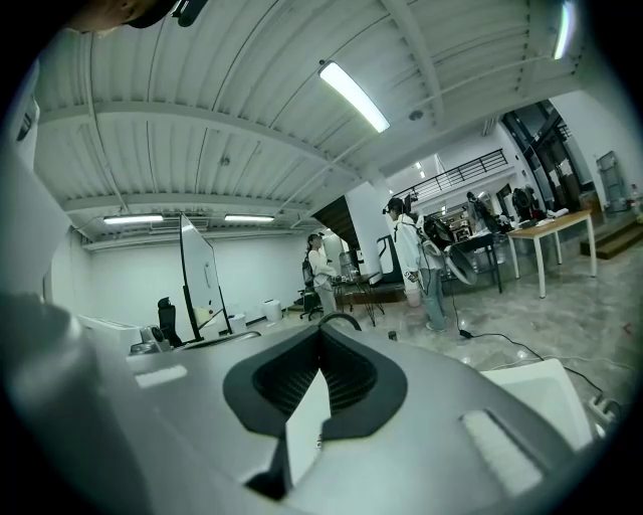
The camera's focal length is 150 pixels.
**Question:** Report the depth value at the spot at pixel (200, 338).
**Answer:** 801 millimeters.

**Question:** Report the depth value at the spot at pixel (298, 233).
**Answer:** 5469 millimeters.

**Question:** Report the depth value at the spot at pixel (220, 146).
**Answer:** 1566 millimeters.

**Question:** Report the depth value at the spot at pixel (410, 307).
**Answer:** 2301 millimeters.

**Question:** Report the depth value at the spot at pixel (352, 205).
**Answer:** 3499 millimeters.

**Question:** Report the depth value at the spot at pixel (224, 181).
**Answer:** 2271 millimeters.

